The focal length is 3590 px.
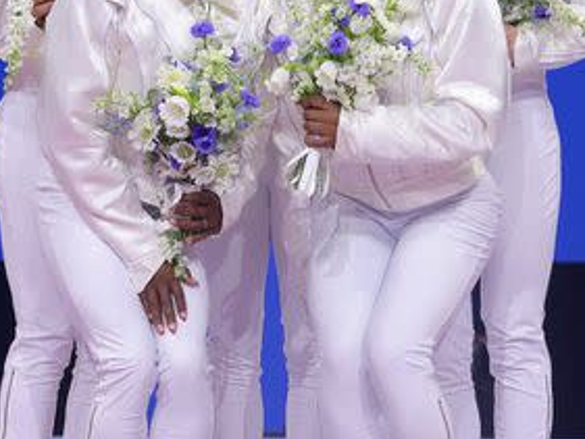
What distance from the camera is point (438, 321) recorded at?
809cm

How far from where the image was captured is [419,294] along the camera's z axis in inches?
318

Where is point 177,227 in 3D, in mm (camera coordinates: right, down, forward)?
(-264, 19, 8266)

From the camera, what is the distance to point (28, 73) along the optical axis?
8.84m

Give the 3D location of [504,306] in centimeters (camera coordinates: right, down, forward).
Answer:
(53, 22, 896)

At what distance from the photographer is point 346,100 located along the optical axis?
807 cm

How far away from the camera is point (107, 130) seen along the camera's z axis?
8.25m

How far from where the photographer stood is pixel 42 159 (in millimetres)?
8566

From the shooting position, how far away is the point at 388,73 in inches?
317

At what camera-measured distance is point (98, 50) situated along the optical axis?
26.8 ft

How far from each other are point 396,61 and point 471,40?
0.83 ft

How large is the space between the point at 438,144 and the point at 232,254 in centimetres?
87

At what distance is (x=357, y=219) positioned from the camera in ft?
27.6

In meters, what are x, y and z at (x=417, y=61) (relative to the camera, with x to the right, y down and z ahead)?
(0.28, -0.35, 8.05)

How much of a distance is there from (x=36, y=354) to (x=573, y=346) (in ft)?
24.4

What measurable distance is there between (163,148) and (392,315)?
2.23 ft

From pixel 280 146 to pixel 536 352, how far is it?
85cm

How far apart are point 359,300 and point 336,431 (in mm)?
304
